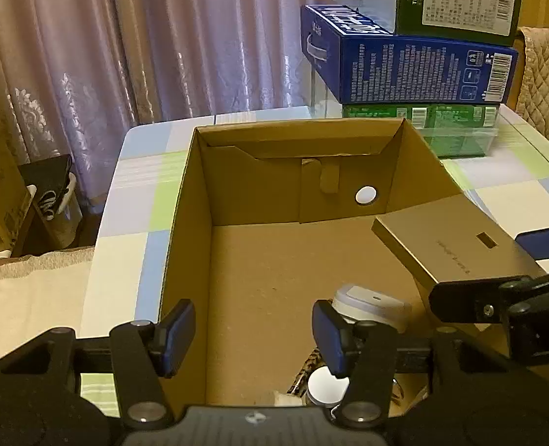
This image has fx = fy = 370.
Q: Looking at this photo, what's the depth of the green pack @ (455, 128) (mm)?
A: 471 mm.
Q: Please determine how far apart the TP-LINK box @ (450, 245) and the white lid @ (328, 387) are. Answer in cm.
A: 13.3 cm.
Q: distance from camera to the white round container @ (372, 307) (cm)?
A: 27.0 cm.
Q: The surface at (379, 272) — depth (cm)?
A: 36.1 cm.
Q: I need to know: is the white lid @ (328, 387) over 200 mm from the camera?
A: Yes.
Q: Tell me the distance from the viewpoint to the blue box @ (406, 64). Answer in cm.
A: 40.1 cm.
